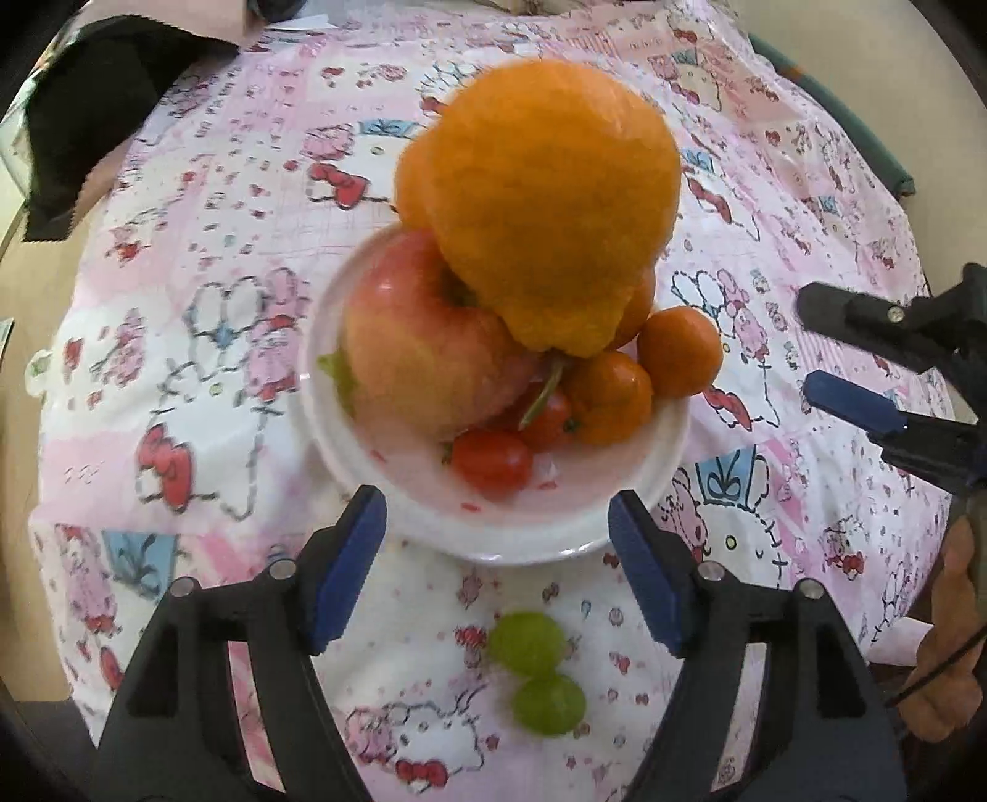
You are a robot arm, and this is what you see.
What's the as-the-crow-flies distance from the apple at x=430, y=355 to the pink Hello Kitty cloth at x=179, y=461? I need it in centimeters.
~13.2 centimeters.
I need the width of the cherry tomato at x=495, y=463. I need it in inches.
~1.4 inches.
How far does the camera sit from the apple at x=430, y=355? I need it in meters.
~0.121 meters.
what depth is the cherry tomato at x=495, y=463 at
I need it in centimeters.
~15.5 centimeters.
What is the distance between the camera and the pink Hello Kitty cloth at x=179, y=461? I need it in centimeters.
~12.8 centimeters.
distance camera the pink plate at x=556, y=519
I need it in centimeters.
~15.8 centimeters.
